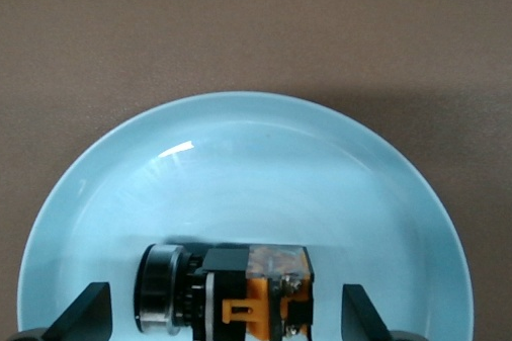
I'm trying to aim at the light blue plate seen at (228, 164) — tell me the sideways and up/down shift.
0.1 cm right, 5.9 cm up
So how far away from us is the orange switch seen at (228, 307) in this picture?
about 14.0 cm
Sideways move to line up with the orange switch seen at (228, 307), please.
0.2 cm right
